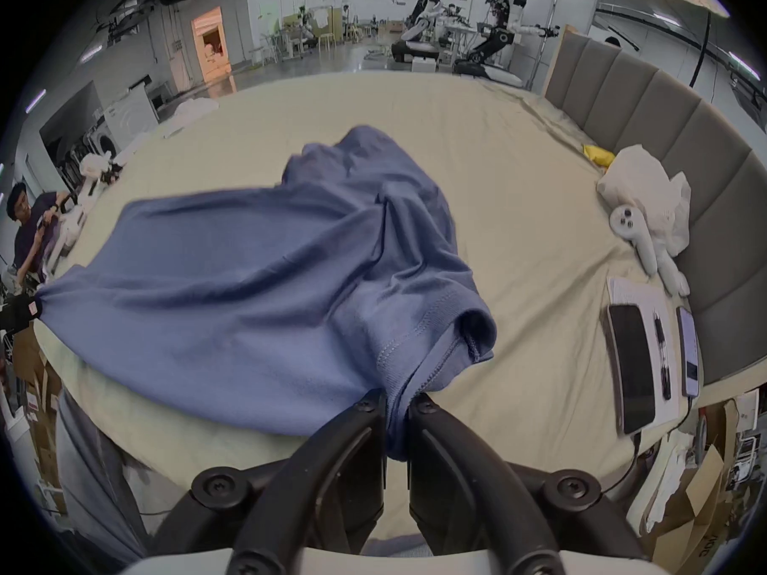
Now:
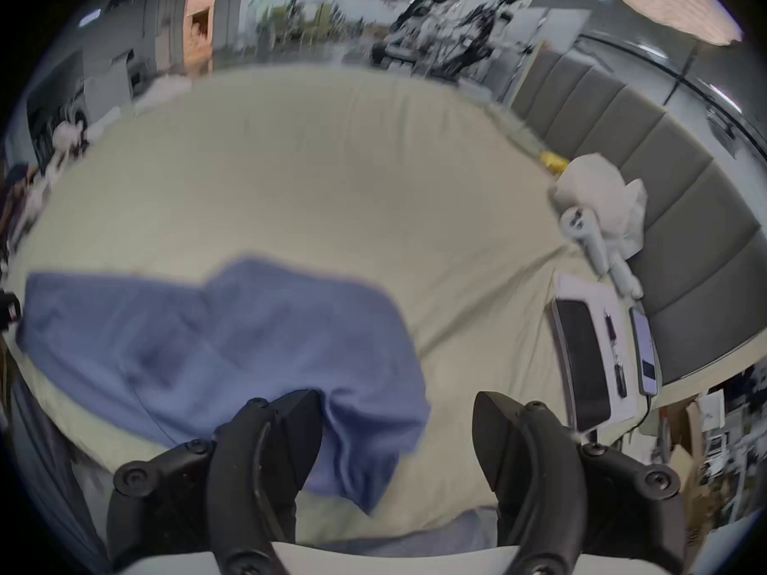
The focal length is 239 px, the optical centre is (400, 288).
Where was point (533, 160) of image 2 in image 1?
[577, 154]
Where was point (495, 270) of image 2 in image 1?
[553, 279]
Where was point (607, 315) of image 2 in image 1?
[656, 318]
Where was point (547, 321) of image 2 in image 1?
[601, 327]
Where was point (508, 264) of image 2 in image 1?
[564, 271]
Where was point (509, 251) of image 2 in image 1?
[564, 258]
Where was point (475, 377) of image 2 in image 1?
[537, 387]
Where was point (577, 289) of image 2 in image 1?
[629, 293]
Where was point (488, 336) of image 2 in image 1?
[549, 346]
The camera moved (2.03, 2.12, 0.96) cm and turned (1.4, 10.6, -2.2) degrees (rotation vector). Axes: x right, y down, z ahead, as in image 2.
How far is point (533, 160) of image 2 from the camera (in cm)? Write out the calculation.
In image 1: (577, 154)
Lens distortion: too large to triangulate
Estimated depth: about 47.3 cm
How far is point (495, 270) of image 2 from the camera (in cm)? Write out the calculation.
In image 1: (553, 279)
Lens distortion: too large to triangulate
Estimated depth: about 24.8 cm
